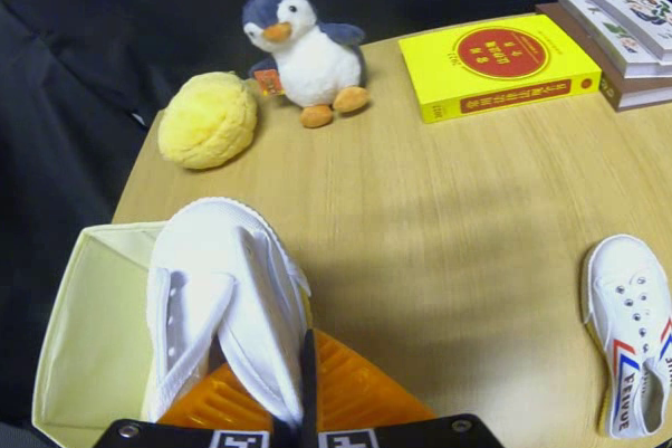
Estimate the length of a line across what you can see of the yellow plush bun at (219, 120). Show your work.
Actual span ≈ 14.3 cm
Endpoints: (161, 120), (256, 120)
Span in the image = 256 - 161 = 95 px
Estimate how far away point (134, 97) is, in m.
0.94
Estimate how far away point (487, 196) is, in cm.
36.2
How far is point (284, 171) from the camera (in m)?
0.51
